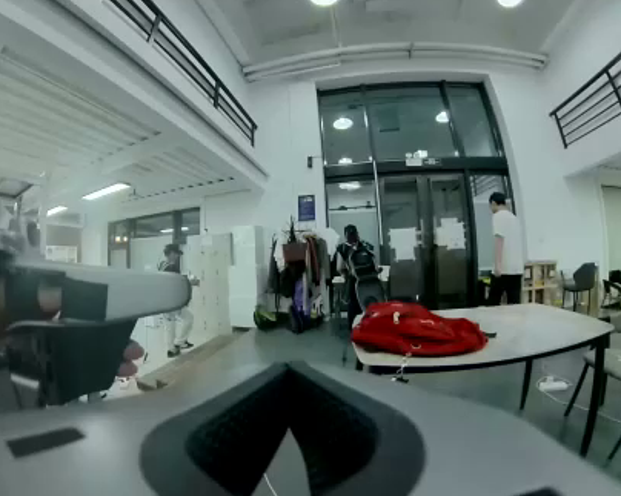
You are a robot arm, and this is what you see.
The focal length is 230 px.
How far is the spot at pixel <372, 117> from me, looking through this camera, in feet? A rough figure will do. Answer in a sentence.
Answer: The camera is 13 ft from the spot at pixel <372, 117>.
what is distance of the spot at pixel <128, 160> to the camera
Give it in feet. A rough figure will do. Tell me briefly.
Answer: Approximately 7 ft.
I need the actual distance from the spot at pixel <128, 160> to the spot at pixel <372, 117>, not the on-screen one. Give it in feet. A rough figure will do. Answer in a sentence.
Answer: They're about 13 ft apart.
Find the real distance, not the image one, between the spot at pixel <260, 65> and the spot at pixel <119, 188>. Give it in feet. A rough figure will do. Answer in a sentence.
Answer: That's roughly 11 ft.
